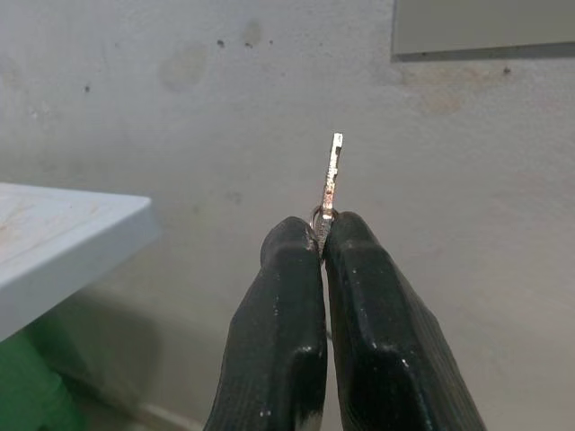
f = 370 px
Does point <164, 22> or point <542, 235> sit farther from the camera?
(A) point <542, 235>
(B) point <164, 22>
B

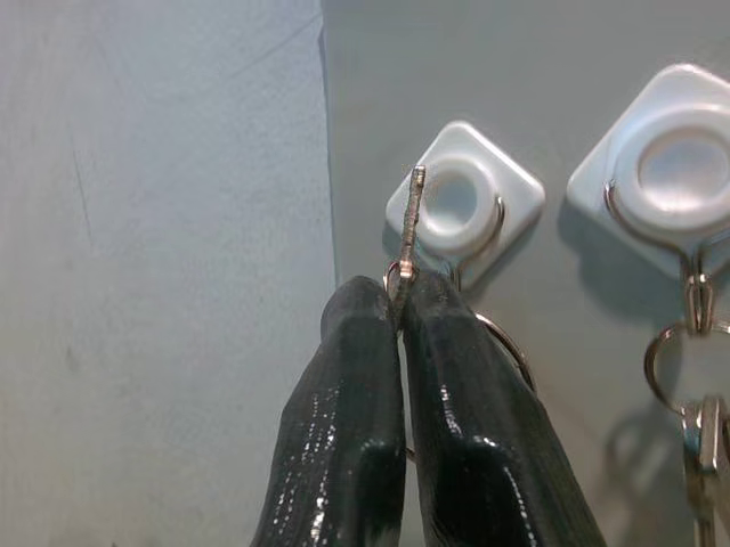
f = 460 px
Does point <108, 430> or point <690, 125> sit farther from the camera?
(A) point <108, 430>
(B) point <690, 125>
A

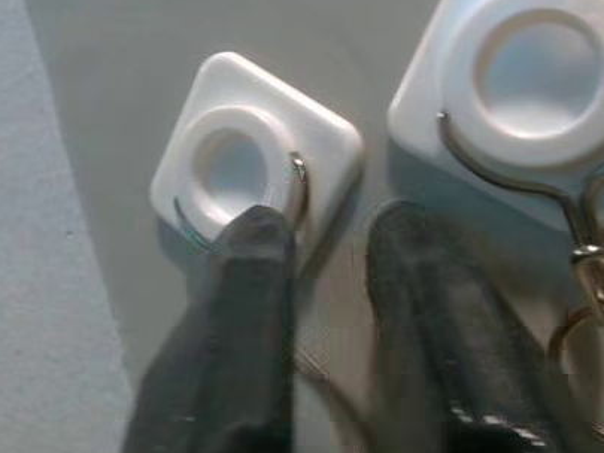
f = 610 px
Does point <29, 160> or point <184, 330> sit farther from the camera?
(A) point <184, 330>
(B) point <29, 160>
B

